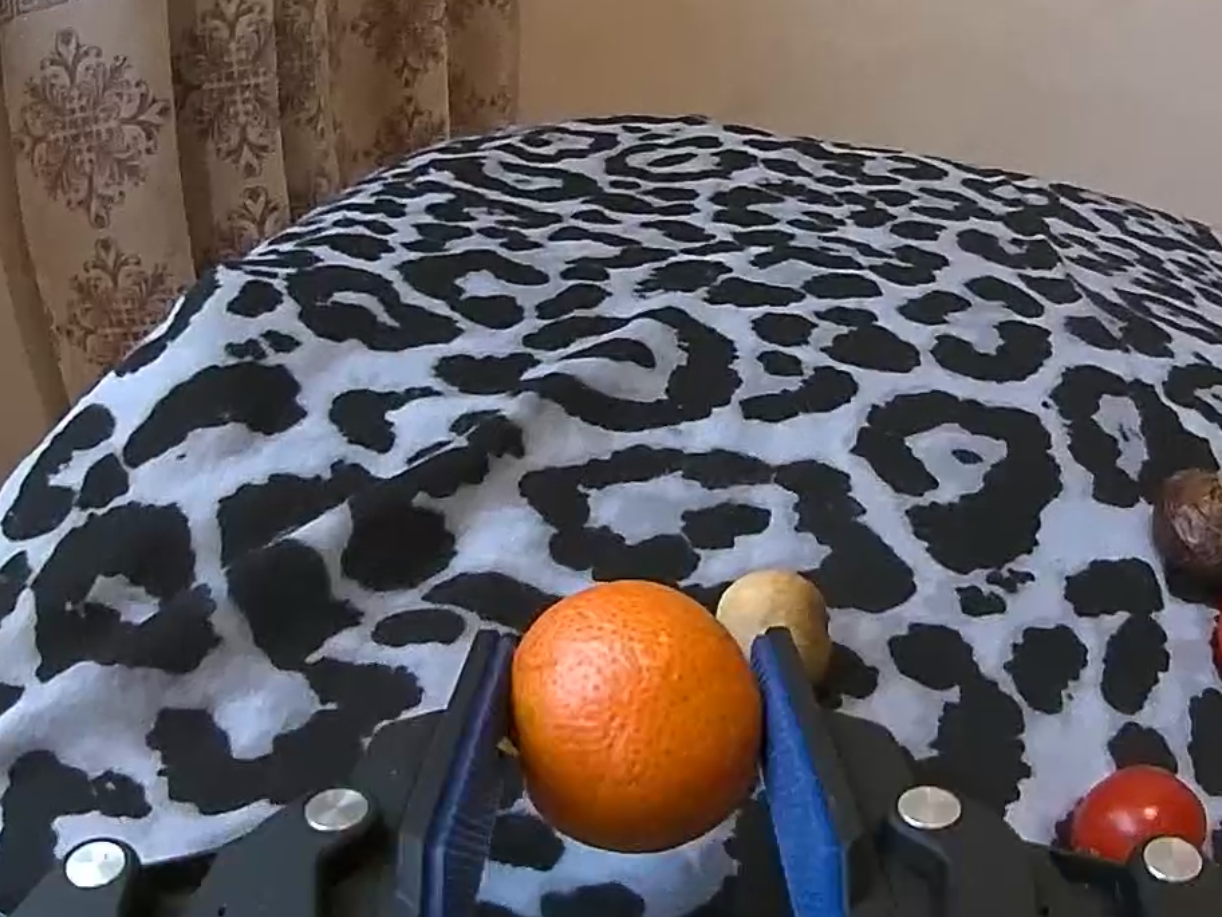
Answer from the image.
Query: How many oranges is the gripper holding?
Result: The gripper is holding one orange.
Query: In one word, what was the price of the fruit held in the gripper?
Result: Unknown
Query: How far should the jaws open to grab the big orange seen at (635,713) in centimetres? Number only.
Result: 3.3
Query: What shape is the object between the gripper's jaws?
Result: It is round, like a ball.
